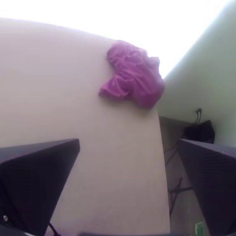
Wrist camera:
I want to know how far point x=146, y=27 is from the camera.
Approximately 28.7 inches.
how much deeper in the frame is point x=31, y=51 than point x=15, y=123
By about 4.1 inches.
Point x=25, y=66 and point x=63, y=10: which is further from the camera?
Probably point x=63, y=10.
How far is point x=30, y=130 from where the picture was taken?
12.6 inches from the camera.
